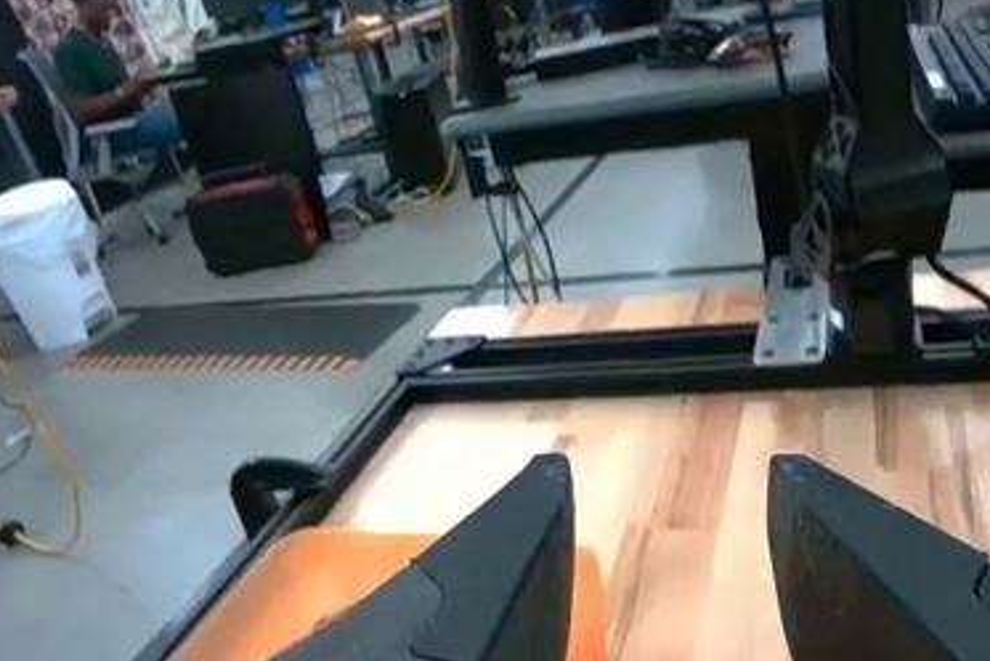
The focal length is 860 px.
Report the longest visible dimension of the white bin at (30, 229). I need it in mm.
That's around 620 millimeters.
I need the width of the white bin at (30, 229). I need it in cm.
It measures about 42.7 centimeters.
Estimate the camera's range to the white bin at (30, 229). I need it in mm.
I'd estimate 3446 millimeters.
